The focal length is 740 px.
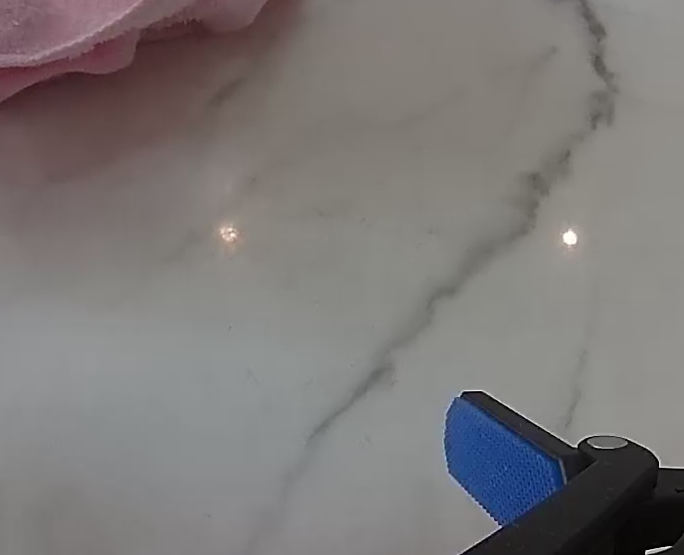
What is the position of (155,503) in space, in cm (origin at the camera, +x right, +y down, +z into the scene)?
(-4.3, 5.4, 16.6)

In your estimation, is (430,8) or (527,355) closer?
(527,355)

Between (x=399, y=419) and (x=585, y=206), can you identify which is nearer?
(x=399, y=419)

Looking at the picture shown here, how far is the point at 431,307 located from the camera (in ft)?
0.680

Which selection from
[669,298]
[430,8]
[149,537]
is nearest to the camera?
[149,537]

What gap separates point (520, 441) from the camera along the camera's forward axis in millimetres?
109

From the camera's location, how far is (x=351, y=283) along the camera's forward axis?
208 mm

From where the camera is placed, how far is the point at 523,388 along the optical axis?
0.197 meters

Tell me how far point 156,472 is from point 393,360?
0.068 metres

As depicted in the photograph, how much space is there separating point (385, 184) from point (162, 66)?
0.297 ft

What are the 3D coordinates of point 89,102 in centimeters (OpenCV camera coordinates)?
(-8.4, -5.9, 23.5)

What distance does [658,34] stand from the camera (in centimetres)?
30.3

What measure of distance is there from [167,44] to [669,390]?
205 millimetres

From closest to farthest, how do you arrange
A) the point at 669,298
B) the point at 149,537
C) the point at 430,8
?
the point at 149,537
the point at 669,298
the point at 430,8

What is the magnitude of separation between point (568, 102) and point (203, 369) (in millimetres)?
169

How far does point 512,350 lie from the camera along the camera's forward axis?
0.666ft

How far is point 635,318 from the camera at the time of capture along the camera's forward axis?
0.214 m

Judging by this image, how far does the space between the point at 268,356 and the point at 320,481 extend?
0.119 ft

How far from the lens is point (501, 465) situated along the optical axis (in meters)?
0.114

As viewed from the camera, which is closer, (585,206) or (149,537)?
(149,537)

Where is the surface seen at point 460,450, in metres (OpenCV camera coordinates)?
(0.021, 0.030, 0.128)

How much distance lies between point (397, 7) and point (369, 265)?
0.418 ft

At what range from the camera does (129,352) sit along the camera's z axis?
0.613 feet
